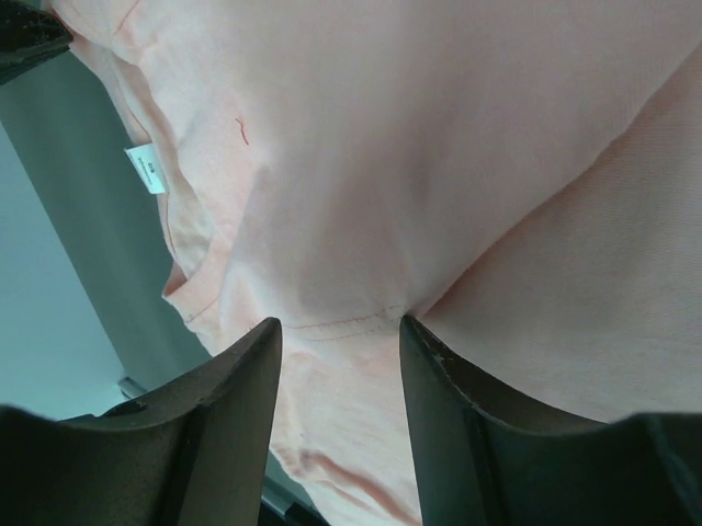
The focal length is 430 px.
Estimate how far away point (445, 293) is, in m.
0.139
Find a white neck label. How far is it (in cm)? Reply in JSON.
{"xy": [146, 170], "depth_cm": 22.7}
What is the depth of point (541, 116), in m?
0.097
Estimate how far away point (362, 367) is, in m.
0.186
